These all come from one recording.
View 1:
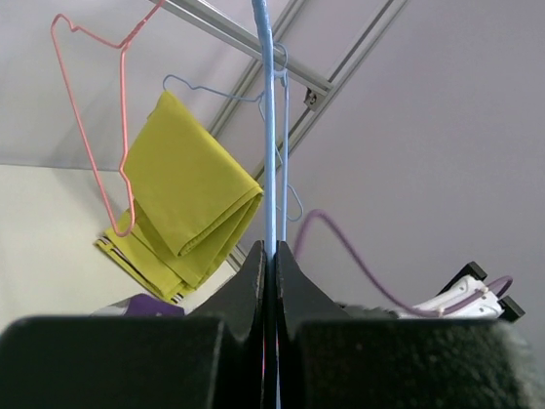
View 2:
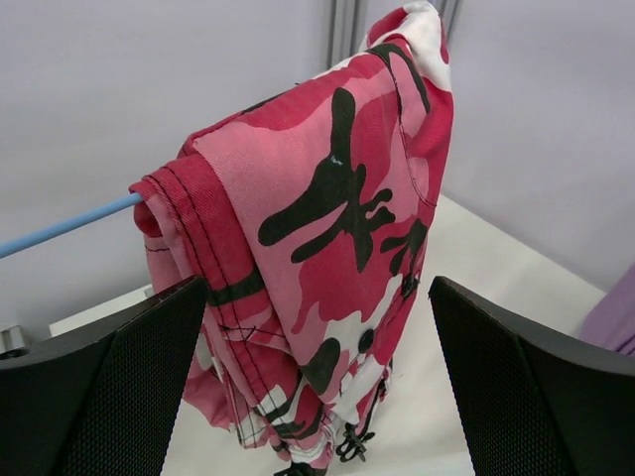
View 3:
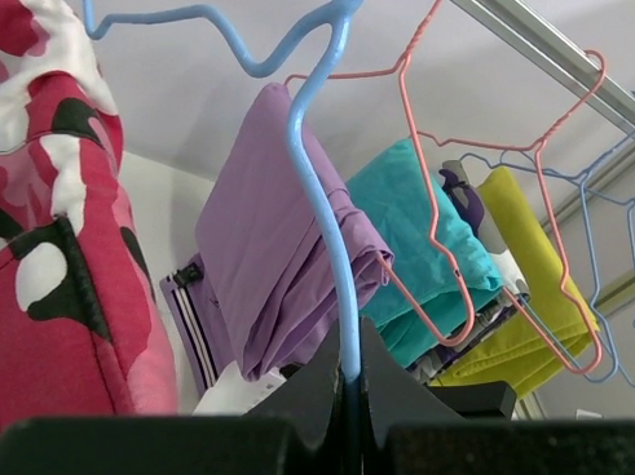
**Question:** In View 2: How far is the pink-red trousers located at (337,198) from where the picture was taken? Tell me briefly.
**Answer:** Looks like 19.8cm.

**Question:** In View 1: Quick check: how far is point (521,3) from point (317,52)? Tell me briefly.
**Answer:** Somewhere around 43.6cm.

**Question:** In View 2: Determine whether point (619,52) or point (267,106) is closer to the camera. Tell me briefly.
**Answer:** Point (267,106), by the look of it.

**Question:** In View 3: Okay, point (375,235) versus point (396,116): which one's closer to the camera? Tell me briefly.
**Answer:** Point (375,235) is in front.

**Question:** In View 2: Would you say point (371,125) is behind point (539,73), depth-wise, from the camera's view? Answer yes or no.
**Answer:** No

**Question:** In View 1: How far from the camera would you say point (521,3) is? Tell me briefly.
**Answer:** Roughly 71.6cm from the viewpoint.

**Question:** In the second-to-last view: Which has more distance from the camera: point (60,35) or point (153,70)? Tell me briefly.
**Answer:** That's point (153,70).

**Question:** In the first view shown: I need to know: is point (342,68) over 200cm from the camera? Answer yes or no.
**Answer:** No

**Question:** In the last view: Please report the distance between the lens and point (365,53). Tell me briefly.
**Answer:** 75.3cm from the camera.

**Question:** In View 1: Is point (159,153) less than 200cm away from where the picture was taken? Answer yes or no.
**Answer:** Yes

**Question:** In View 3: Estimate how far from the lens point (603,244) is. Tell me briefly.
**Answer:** 98.1cm, roughly.

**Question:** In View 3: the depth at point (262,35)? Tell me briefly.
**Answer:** Its depth is about 71.4cm.

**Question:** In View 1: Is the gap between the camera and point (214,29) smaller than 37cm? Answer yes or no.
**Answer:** No

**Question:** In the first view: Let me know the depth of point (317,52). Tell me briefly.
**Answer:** It's about 96.0cm away.

